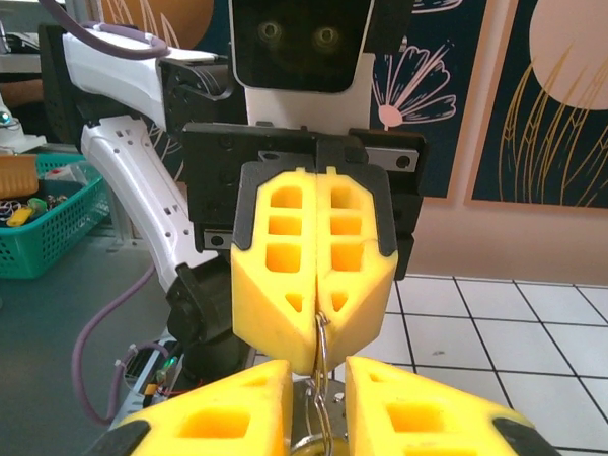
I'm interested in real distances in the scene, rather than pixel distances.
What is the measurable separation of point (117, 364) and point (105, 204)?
1.412ft

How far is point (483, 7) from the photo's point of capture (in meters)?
0.56

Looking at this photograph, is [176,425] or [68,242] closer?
[176,425]

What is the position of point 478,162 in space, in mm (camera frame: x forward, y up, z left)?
(660, 109, -291)

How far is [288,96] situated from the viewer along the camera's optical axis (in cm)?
16.0

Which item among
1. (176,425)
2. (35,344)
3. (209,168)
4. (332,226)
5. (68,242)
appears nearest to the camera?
(176,425)

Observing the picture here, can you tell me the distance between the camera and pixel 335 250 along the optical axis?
12.3 cm

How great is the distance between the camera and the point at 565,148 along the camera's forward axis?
63.9 cm

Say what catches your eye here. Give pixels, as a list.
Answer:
- keyring (321, 347)

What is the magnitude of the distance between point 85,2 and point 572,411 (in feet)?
2.70

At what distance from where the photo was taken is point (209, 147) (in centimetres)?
15.6

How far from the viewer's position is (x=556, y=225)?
27.36 inches

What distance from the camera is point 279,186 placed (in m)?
0.14

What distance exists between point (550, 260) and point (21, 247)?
2.856ft

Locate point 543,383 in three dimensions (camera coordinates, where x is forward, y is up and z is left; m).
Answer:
(0.471, -0.187, -0.288)

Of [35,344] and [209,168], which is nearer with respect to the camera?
[209,168]

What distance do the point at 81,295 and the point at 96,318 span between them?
268 millimetres

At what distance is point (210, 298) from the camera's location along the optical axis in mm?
387
